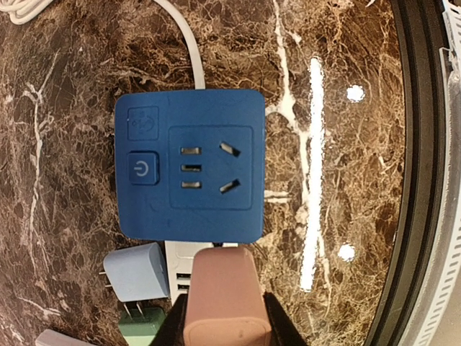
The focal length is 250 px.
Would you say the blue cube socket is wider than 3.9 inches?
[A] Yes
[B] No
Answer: B
